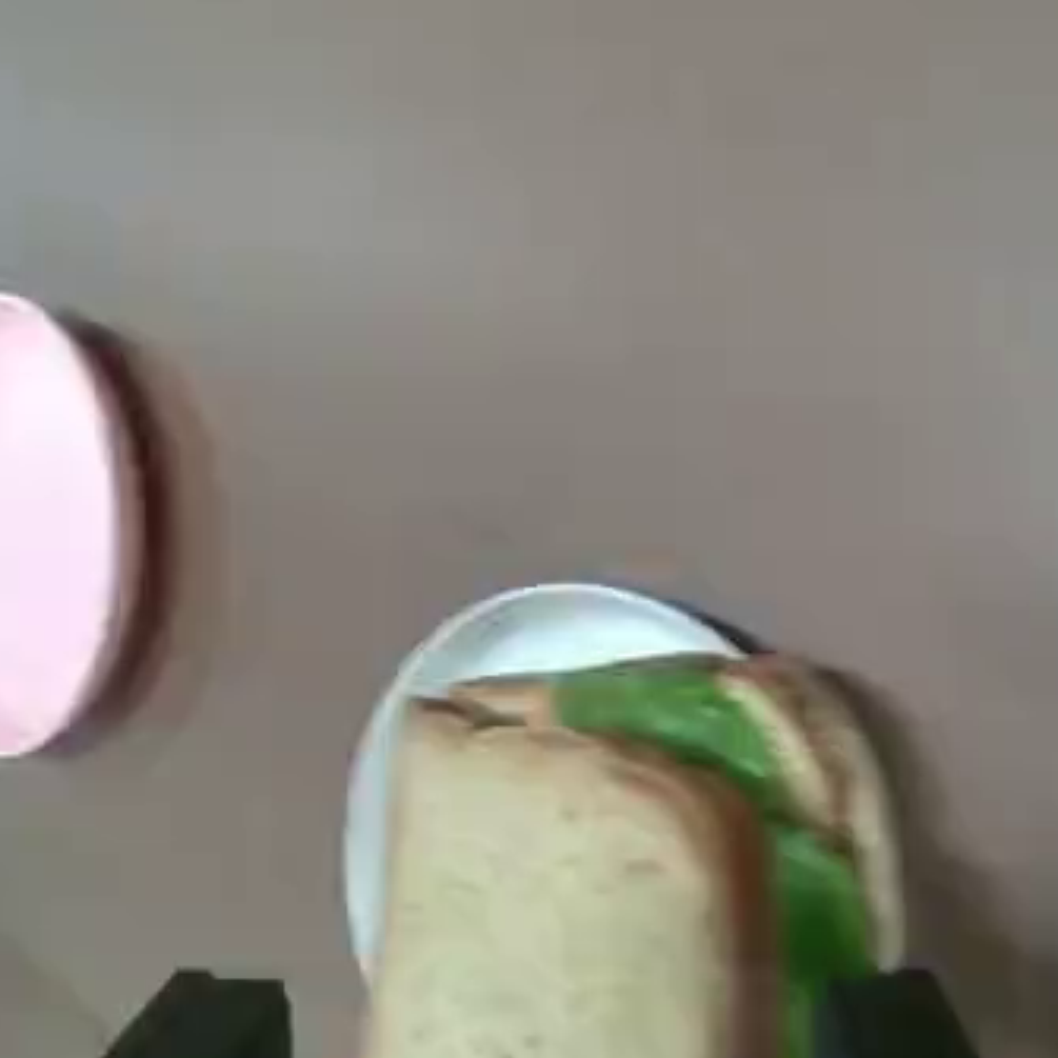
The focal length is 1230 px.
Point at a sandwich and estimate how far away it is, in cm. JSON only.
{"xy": [642, 854], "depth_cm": 26.0}
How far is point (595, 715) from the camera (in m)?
0.316
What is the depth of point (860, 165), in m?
0.313
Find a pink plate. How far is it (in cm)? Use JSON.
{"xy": [4, 475], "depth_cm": 55.2}
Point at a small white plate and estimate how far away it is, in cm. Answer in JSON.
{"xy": [544, 630], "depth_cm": 36.4}
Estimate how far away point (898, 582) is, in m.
0.311
